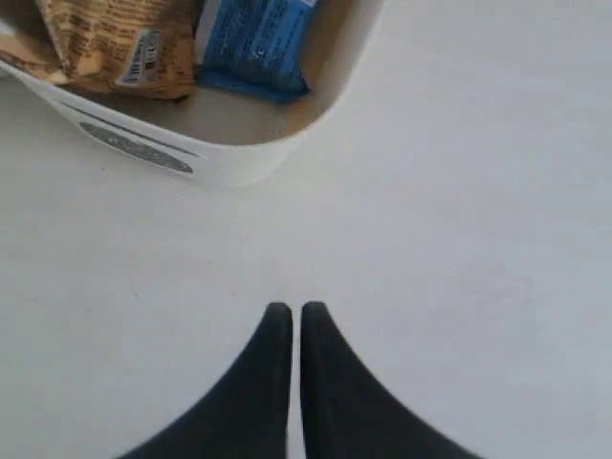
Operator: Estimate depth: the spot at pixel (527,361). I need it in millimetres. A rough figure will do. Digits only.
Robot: 351
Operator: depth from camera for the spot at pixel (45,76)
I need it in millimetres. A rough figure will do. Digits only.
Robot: 191
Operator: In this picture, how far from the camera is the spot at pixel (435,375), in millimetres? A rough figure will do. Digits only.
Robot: 339
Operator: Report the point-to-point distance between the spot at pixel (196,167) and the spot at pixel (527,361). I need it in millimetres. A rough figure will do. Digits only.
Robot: 277
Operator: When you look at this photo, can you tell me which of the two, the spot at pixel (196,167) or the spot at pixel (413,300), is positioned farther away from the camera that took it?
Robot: spot at pixel (413,300)
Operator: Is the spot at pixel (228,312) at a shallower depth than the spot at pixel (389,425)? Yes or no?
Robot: no
